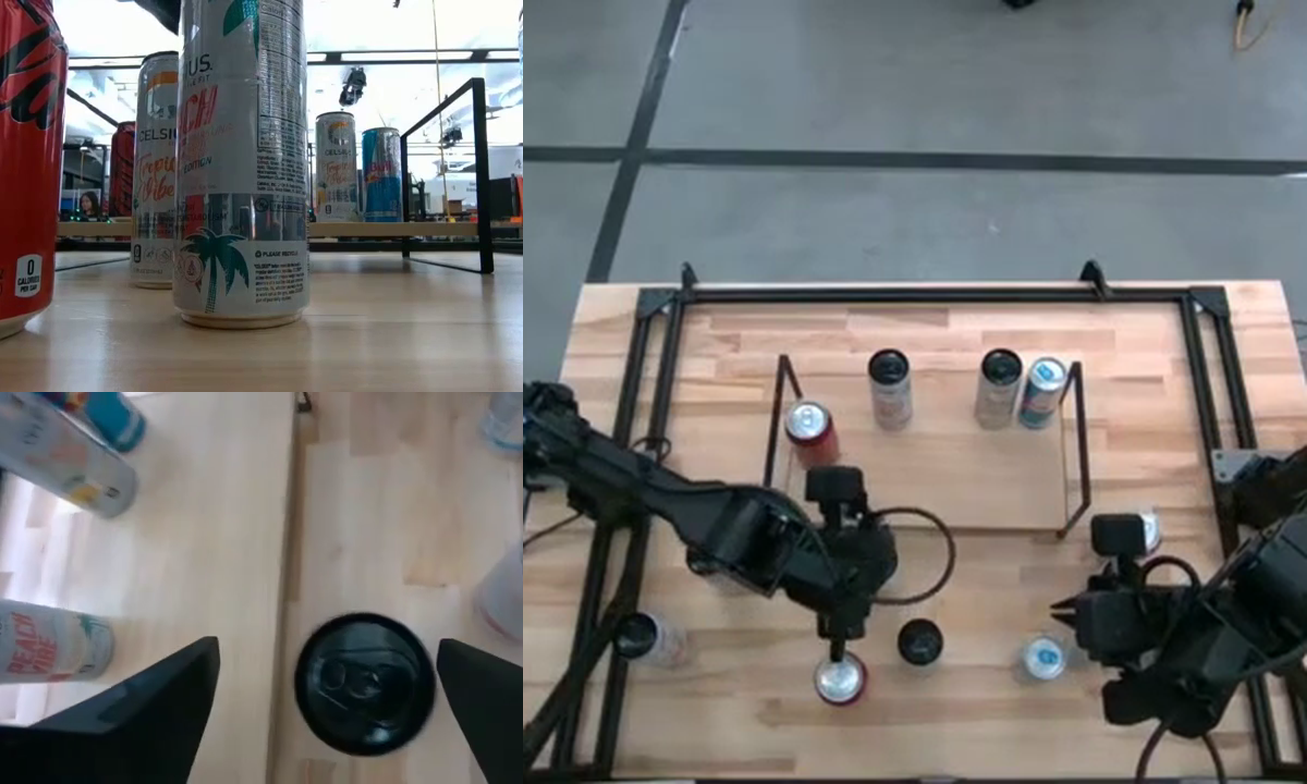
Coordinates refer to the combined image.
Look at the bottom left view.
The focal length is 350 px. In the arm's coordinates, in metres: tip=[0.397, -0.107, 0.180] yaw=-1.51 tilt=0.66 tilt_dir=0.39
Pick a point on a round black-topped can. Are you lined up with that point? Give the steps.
Round black-topped can: at (365, 683)
Where the gripper would land if lowered vertically: (344, 660)
Offset right in the image ≈ 0.007 m
Offset up in the image ≈ -0.008 m
Image right, in the arm's axes = (cos(yaw), sin(yaw)) = (cos(-1.51), sin(-1.51)) = (0.061, -0.998)
Image up, in the arm's axes = (-sin(yaw), cos(yaw)) = (0.998, 0.061)
Move = offset right · image right + offset up · image up = 0.007 · (0.061, -0.998) + (-0.008) · (0.998, 0.061) = (-0.008, -0.007) m
New position = tip + move = (0.397, -0.107) + (-0.008, -0.007) = (0.389, -0.114) m
Distance to move = √((-0.008)² + (-0.007)²) = 0.011 m
Lined up (within 0.02 m)? 0.011 < 0.02, so yes
